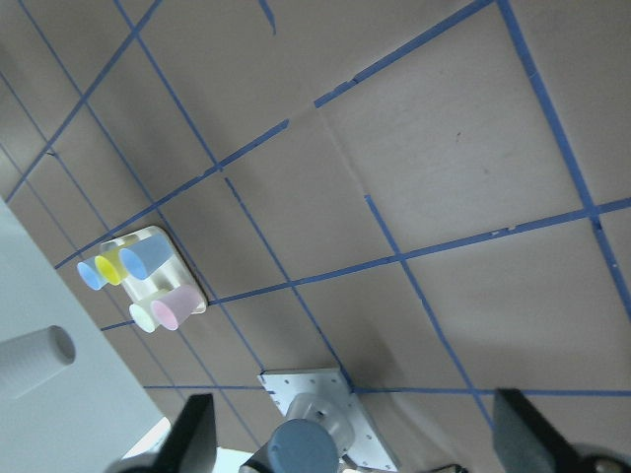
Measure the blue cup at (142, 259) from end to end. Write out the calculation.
Real span ≈ 10.1 cm
Opposite edges: (126, 267), (169, 246)
Span in pixels = √((169 − 126)² + (267 − 246)²) = 48 px
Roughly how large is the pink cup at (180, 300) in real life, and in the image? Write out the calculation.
Real span ≈ 10.1 cm
Opposite edges: (159, 320), (193, 288)
Span in pixels = √((193 − 159)² + (320 − 288)²) = 47 px
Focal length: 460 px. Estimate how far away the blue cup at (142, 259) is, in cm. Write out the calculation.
Depth = focal length × real span ÷ span in pixels = 460 × 10.1 ÷ 48 = 96.8 cm
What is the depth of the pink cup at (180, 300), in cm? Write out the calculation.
Depth = focal length × real span ÷ span in pixels = 460 × 10.1 ÷ 47 = 98.9 cm
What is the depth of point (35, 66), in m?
0.922
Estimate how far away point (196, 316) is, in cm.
107.0
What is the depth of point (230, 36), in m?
0.623
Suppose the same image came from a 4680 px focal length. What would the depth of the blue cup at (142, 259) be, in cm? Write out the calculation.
Depth = focal length × real span ÷ span in pixels = 4680 × 10.1 ÷ 48 = 984.8 cm
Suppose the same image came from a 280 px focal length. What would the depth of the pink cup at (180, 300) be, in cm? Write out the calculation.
Depth = focal length × real span ÷ span in pixels = 280 × 10.1 ÷ 47 = 60.2 cm
